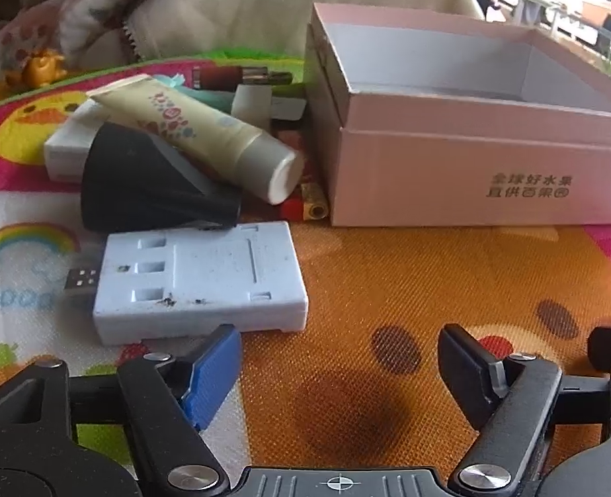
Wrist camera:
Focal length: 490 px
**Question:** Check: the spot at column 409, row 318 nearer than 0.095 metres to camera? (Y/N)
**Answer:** N.

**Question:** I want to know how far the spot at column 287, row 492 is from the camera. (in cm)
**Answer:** 6.0 centimetres.

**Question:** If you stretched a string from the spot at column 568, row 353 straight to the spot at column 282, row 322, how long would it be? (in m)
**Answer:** 0.115 metres.

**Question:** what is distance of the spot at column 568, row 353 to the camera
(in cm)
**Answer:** 17.8 centimetres.

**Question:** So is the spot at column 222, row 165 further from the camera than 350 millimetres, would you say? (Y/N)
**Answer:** N.

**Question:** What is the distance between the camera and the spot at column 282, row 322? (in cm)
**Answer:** 17.6 centimetres.

